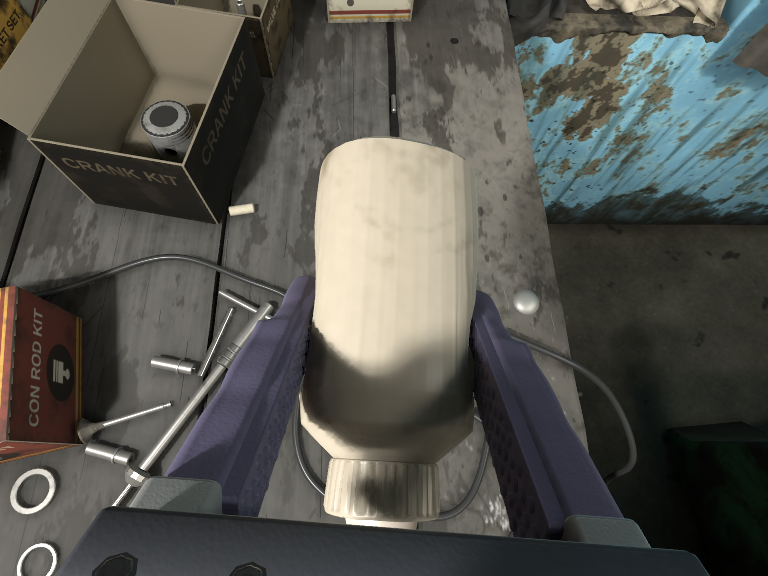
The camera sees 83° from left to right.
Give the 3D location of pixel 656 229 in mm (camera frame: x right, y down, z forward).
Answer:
(880, -189, 1408)

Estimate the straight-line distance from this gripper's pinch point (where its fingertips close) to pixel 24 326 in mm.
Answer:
305

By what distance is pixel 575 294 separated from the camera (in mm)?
1309

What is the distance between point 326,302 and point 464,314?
4.3 cm

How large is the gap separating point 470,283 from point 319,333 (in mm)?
51

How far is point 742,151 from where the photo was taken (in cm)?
107.7

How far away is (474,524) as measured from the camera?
35.2 centimetres

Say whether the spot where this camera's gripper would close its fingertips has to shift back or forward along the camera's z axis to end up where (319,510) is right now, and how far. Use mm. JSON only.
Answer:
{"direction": "forward", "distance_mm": 182}

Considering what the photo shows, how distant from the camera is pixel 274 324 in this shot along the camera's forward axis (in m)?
0.126

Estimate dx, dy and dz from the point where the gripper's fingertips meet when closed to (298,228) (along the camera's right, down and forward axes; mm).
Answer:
(-89, -66, 274)

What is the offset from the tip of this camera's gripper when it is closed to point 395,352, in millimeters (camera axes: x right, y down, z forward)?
(0, 12, -46)

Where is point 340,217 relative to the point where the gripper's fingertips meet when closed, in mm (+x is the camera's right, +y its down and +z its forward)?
(-17, -29, -27)

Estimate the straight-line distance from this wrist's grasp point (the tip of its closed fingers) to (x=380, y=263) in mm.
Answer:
39

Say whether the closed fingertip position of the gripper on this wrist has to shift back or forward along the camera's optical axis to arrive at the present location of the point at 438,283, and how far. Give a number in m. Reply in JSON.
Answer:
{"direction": "back", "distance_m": 0.035}

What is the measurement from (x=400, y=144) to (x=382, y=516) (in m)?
0.115

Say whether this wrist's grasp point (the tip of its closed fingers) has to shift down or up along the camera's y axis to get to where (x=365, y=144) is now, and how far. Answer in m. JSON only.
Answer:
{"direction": "up", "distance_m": 0.055}

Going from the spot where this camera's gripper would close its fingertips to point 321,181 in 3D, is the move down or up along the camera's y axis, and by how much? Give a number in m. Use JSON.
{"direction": "up", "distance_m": 0.044}

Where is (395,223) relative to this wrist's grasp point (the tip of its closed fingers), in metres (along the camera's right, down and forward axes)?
(0.001, -0.026, -0.031)

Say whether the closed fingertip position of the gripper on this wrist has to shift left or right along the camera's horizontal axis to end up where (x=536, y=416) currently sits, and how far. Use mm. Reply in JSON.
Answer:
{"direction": "right", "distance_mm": 32}

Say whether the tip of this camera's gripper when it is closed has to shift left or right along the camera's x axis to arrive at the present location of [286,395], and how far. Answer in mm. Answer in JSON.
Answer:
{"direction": "left", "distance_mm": 27}
